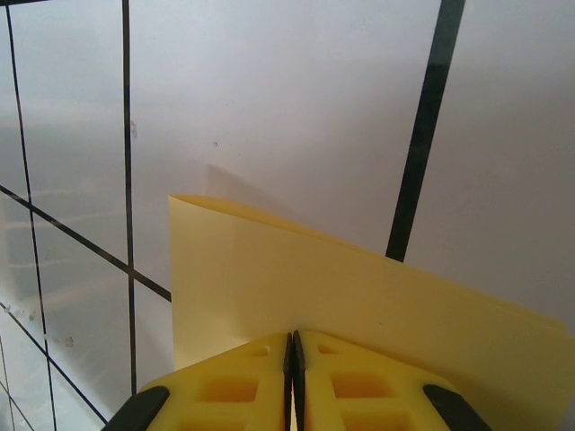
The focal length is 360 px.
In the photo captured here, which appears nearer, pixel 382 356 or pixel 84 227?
pixel 382 356

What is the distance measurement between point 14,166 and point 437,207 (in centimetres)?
22.5

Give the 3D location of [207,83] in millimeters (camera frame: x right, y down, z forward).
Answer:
(-21, -37, 96)

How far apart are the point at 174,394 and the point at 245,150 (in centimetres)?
5.8

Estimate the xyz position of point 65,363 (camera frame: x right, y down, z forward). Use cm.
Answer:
(-13.1, 8.5, 20.8)

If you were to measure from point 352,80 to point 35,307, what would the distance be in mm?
243

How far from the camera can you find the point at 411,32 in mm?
63

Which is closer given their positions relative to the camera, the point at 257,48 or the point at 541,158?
the point at 541,158

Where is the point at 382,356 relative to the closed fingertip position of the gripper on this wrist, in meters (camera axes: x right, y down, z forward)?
(0.018, -0.006, -0.020)

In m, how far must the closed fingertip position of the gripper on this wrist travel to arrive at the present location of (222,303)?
0.028

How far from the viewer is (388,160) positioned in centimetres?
7.0

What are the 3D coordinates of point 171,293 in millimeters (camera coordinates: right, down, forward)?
(-41, 26, 126)

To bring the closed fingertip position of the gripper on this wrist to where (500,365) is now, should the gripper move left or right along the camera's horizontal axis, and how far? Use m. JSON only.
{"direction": "right", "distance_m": 0.038}

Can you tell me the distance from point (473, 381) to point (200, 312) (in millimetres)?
80

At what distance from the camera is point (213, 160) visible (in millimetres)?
100

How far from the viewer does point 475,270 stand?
6.5 cm

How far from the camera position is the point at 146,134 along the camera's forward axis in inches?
4.59

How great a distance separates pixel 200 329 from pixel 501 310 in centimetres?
8.9

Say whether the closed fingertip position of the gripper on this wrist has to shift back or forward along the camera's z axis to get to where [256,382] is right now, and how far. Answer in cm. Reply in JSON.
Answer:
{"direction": "back", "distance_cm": 2.7}

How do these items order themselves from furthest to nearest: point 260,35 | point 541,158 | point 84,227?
point 84,227
point 260,35
point 541,158

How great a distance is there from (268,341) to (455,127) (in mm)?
59

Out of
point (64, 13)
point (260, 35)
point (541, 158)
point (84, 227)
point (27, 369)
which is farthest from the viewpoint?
point (27, 369)

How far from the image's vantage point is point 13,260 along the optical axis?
0.756 feet

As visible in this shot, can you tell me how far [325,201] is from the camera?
0.081 meters

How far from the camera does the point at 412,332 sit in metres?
0.075

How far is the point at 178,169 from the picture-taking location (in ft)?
0.362
